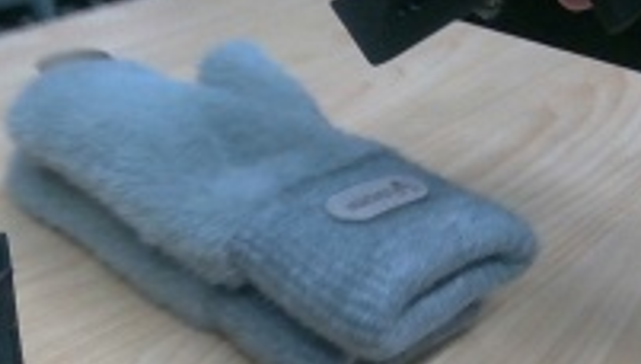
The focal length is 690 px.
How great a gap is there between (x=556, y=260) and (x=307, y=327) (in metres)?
0.139

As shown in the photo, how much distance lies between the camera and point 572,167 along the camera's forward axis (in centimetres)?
36.0

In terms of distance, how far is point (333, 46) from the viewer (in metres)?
0.500

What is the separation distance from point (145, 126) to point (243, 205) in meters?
0.057

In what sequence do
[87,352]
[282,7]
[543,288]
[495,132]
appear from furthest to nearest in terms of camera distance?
[282,7] → [495,132] → [543,288] → [87,352]

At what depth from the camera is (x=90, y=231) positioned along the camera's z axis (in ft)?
0.916

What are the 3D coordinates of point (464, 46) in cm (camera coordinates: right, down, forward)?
(10.0, -9.4, 50.1)

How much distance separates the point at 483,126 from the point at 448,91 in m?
0.049

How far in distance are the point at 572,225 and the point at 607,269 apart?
0.033 meters

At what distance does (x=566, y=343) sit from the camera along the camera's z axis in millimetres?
253

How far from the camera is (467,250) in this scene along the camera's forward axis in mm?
206

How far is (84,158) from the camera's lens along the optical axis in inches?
9.93

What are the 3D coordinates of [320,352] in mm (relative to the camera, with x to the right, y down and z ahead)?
(0, 54, 216)

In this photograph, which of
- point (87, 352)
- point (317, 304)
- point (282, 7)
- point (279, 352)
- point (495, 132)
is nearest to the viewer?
point (317, 304)

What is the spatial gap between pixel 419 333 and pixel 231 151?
9.4 cm

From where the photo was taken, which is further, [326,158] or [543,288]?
[543,288]

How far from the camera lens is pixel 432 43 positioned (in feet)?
1.665

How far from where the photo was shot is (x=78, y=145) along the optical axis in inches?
10.05

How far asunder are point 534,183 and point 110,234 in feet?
0.672

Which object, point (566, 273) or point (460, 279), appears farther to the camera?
point (566, 273)

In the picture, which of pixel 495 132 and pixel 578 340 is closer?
pixel 578 340

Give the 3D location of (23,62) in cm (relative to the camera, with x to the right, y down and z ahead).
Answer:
(-20.4, -8.2, 47.5)

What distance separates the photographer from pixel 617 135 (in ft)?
1.284
